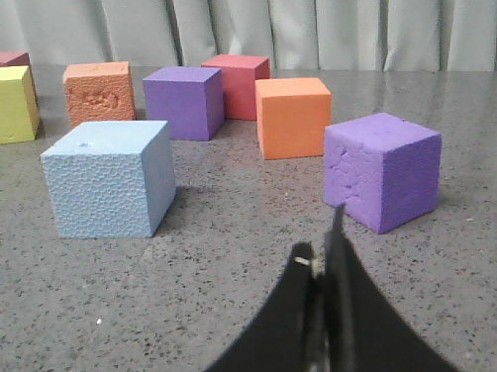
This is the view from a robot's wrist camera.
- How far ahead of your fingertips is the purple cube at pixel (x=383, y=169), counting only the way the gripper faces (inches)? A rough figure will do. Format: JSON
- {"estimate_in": 7}
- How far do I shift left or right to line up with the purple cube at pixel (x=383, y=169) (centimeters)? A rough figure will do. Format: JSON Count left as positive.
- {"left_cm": -4}
